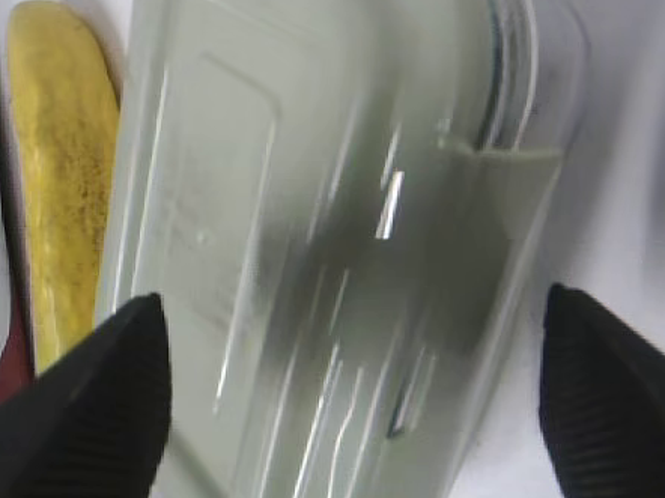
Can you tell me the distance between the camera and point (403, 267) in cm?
12.4

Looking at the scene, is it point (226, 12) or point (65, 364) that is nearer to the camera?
point (65, 364)

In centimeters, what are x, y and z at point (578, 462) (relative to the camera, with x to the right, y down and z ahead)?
(3.4, 3.0, 10.5)

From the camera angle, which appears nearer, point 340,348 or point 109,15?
point 340,348

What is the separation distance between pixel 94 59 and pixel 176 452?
0.175 meters

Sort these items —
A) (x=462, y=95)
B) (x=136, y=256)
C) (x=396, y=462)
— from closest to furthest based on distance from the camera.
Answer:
(x=462, y=95)
(x=396, y=462)
(x=136, y=256)

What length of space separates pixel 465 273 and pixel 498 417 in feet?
0.244

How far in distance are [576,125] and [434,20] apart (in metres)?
0.058

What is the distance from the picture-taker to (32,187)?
284 millimetres

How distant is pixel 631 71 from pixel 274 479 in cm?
10.8

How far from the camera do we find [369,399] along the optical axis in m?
0.134

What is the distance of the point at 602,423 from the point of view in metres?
0.095

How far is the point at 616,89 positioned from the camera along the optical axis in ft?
0.490

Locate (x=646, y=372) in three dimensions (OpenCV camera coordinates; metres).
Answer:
(0.038, 0.015, 0.090)

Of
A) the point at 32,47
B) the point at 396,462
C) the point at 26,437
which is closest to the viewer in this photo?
the point at 26,437

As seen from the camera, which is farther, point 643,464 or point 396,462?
point 396,462

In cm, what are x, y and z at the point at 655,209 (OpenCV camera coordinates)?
(6.5, -0.8, 14.7)

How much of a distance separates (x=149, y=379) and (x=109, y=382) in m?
0.015

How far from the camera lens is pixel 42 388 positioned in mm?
91

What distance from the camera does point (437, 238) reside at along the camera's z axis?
12.1 cm

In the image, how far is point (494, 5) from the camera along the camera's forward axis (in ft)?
0.367

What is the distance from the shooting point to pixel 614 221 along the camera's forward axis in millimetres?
154

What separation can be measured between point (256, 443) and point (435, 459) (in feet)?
0.117
